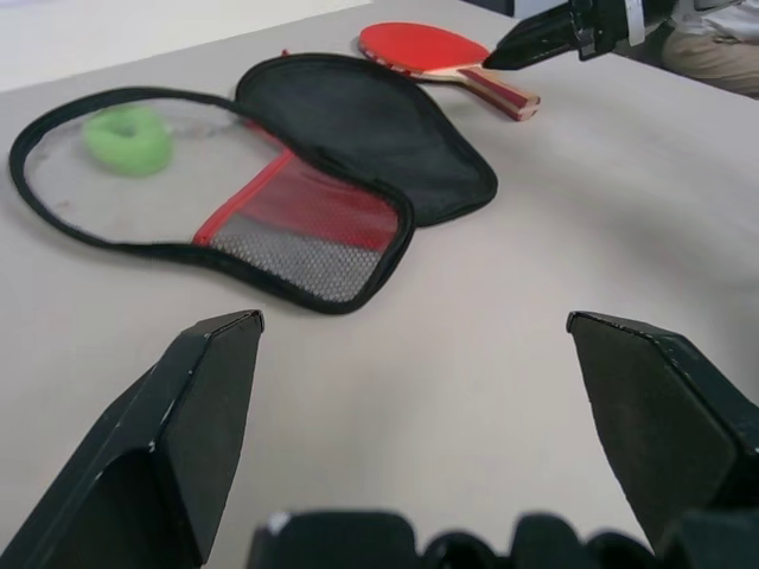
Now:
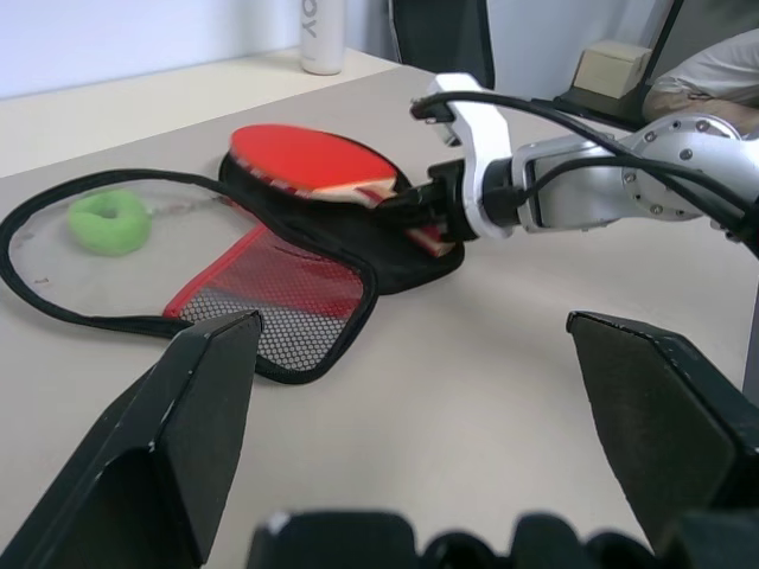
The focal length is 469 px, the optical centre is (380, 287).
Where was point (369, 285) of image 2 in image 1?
[404, 217]
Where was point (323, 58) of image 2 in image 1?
out of view
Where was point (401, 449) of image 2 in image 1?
[442, 383]
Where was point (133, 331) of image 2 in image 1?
[163, 256]
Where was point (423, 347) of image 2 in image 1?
[460, 284]
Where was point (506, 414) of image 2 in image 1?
[545, 352]
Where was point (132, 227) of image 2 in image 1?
[153, 148]
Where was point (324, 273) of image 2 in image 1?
[356, 204]
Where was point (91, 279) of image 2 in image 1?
[114, 201]
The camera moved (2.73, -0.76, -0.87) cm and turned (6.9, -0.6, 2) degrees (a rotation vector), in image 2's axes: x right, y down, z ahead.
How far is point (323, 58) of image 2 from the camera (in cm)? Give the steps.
Match in image 1: out of view, so can't triangulate
Estimated depth ≈ 83.0 cm
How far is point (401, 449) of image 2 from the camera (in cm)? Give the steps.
Match in image 1: (442, 383)
Lens distortion: small
With the camera's turn undone = (442, 383) rotated by (-6.9, 0.6, -2) degrees = (454, 441)
Parallax in x = 454 - 401 = 53 px
Pixels from centre = 454 - 380 = 74 px
Depth = (focal length · move right - pixels from centre · move ahead) / parallax = (469 · 2.73 - 74 · (-0.87)) / 53 = (1280.37 - (-64.38)) / 53 = 1344.75 / 53 = 25.4 cm
